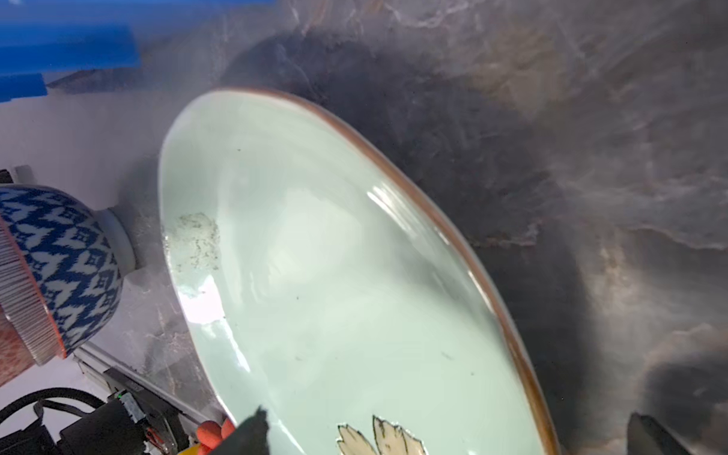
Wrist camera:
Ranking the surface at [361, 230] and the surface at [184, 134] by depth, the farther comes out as the surface at [184, 134].
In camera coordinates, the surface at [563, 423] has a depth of eleven centimetres.
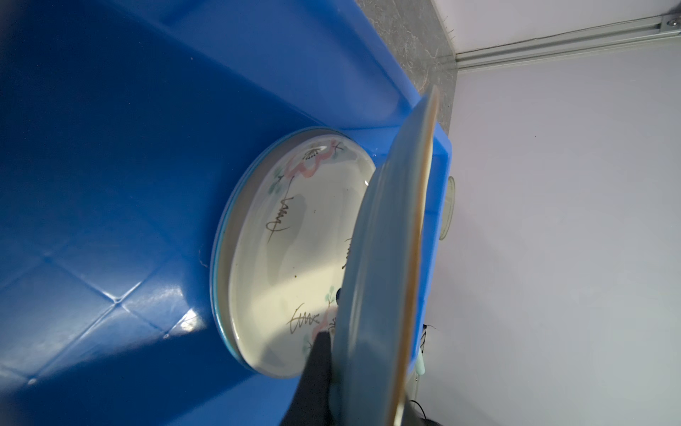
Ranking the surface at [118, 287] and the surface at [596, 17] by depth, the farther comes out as the surface at [596, 17].
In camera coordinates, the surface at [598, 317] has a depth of fifty-three centimetres.
